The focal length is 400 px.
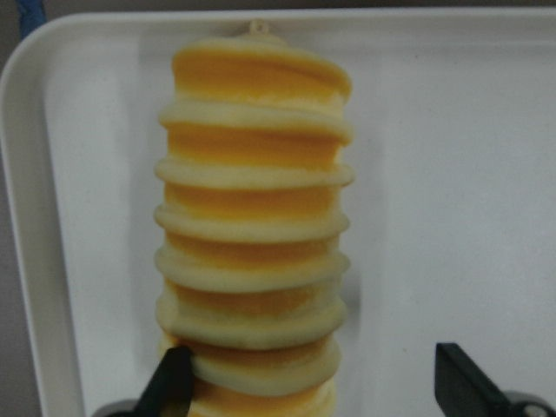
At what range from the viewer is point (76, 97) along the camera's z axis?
0.146m

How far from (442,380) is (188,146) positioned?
4.55 inches

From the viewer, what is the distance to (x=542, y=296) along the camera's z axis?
0.169 metres

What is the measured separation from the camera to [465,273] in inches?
6.54

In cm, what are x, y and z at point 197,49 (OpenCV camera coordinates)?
(-2.3, -4.6, 11.5)

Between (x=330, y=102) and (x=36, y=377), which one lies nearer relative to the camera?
(x=330, y=102)

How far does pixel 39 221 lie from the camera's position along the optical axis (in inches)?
5.95

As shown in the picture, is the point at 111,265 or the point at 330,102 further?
the point at 111,265

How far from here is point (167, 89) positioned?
0.482 ft

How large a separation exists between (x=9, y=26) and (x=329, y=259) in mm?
141

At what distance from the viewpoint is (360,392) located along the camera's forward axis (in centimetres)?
17.7

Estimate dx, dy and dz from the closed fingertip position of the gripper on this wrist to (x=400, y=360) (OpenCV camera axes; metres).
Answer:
(0.040, 0.007, 0.013)

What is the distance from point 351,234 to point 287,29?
3.16 inches

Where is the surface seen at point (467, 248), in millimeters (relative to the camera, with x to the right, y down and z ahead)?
(77, 15, 164)

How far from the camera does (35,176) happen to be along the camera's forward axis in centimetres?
14.8

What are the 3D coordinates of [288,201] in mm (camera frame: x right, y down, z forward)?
(3, -2, 124)

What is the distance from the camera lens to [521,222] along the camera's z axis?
16.2cm

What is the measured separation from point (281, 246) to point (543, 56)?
12.2 centimetres

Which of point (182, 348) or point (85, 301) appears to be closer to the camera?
point (182, 348)

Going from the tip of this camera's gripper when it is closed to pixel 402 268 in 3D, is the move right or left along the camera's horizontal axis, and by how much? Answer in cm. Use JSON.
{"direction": "right", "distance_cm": 3.8}

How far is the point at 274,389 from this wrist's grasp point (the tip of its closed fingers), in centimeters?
3.5

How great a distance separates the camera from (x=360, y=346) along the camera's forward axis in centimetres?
17.2

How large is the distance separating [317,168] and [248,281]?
0.135 feet

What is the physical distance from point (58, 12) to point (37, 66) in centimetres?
2.2
